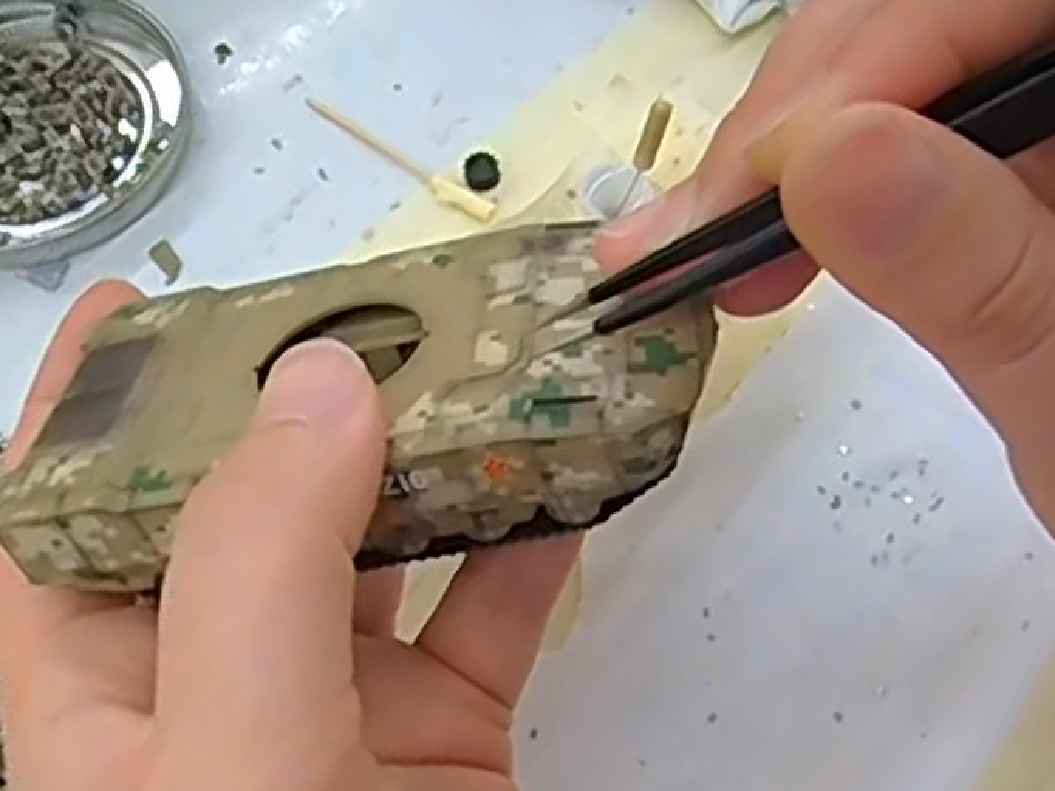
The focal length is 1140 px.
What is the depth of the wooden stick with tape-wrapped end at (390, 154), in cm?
28.3
